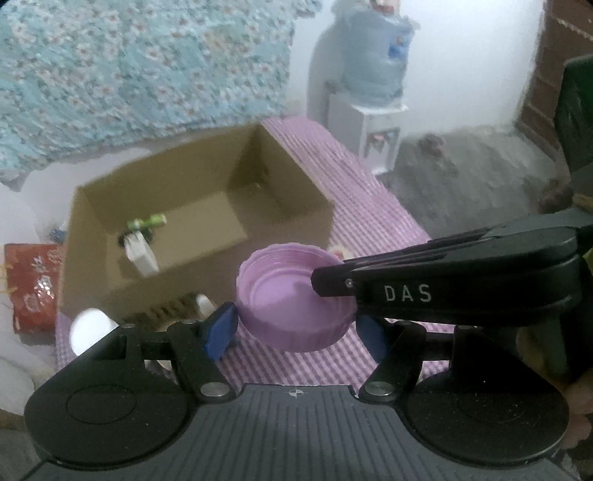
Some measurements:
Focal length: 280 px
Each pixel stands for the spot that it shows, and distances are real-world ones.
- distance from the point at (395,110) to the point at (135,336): 117.1 centimetres
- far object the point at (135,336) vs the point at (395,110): the point at (395,110)
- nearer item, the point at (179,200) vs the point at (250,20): the point at (179,200)
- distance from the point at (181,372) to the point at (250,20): 104.6 centimetres
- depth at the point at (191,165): 39.0 centimetres
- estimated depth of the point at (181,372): 6.8 centimetres
